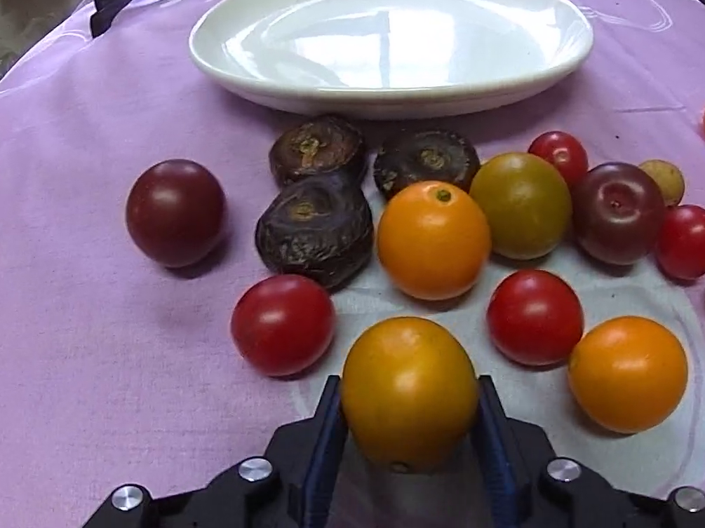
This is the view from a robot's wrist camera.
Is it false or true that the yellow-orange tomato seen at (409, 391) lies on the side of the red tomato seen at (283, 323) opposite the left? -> true
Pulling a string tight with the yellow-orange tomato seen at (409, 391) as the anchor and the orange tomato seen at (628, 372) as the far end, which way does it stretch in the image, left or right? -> right
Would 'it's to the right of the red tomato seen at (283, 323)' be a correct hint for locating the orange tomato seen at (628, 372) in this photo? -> yes
